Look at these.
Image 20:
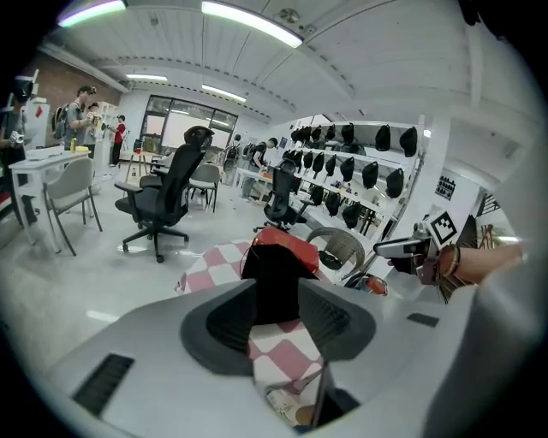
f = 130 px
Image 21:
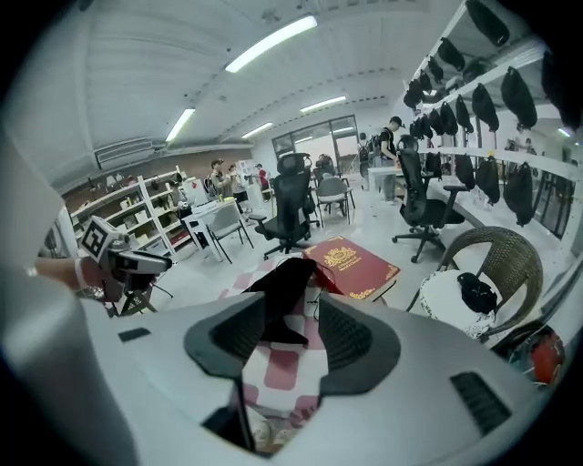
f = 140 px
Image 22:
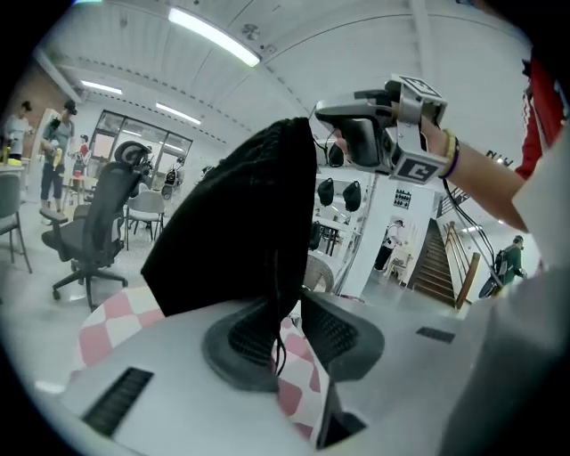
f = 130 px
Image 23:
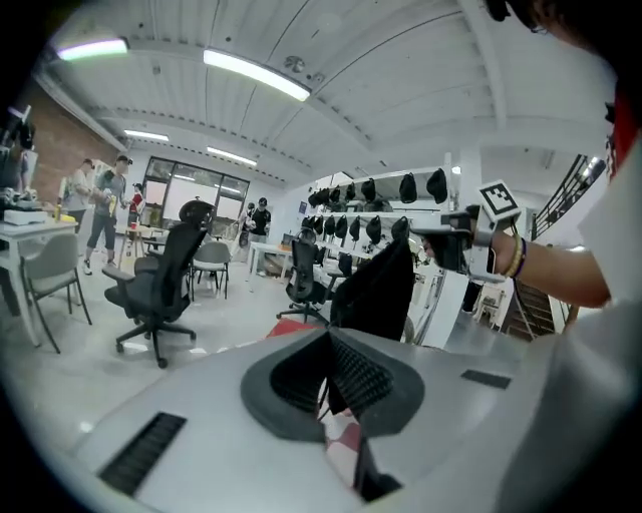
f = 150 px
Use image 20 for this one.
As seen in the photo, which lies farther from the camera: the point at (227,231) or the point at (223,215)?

The point at (223,215), by depth.

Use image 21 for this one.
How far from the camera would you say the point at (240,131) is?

379 centimetres.

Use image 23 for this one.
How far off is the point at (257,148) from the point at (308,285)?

Straight line: 331 centimetres.

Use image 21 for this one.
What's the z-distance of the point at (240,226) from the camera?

Roughly 204 centimetres.

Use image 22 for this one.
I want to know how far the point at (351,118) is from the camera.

The camera is 15 centimetres from the point at (351,118).

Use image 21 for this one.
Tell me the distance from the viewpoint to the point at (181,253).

Roughly 265 centimetres from the viewpoint.

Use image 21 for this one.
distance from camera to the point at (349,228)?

201 centimetres from the camera.

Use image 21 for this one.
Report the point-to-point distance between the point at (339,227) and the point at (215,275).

roughly 197 centimetres

